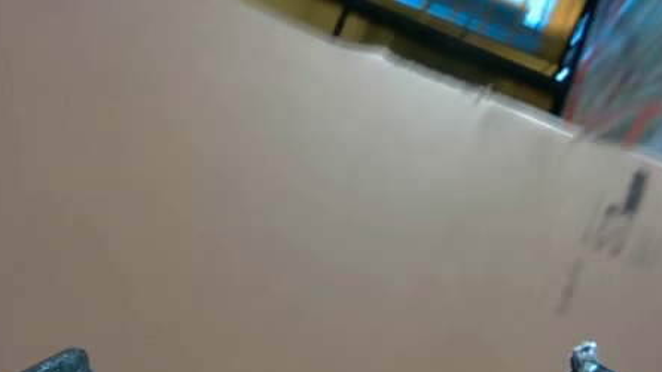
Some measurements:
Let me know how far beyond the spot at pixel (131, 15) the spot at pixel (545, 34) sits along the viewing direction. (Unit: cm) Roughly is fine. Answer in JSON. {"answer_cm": 187}
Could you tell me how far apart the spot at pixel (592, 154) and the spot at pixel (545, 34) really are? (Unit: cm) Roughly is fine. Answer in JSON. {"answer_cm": 212}
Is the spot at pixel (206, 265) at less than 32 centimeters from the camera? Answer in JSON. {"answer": false}
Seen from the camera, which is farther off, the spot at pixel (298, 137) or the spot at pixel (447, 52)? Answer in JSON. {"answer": "spot at pixel (447, 52)"}
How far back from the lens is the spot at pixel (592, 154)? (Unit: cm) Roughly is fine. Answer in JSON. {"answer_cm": 66}
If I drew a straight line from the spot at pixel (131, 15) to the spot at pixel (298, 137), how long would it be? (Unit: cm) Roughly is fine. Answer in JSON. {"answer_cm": 26}
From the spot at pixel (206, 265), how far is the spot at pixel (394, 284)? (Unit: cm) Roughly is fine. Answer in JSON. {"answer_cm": 24}
